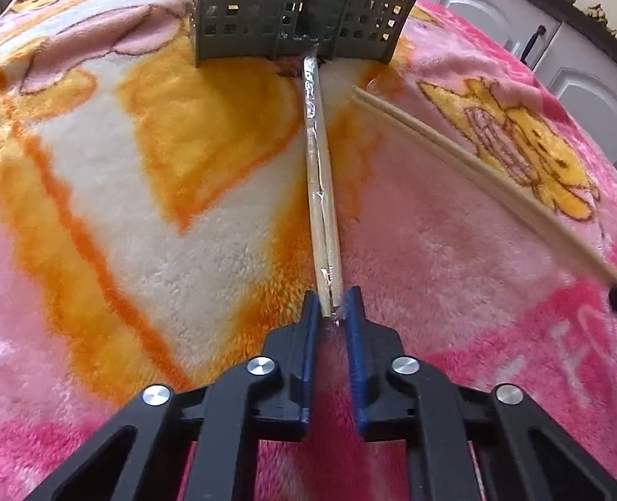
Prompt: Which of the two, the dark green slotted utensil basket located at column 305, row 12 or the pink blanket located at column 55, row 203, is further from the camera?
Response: The dark green slotted utensil basket

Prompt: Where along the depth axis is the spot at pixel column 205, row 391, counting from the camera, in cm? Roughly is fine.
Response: 8 centimeters

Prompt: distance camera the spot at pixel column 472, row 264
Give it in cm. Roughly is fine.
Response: 16 centimeters

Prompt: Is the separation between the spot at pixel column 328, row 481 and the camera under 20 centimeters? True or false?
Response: True

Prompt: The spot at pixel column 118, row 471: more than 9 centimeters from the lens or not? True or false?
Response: False

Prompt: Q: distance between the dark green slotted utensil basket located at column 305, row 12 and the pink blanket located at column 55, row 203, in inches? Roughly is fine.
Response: 8 inches

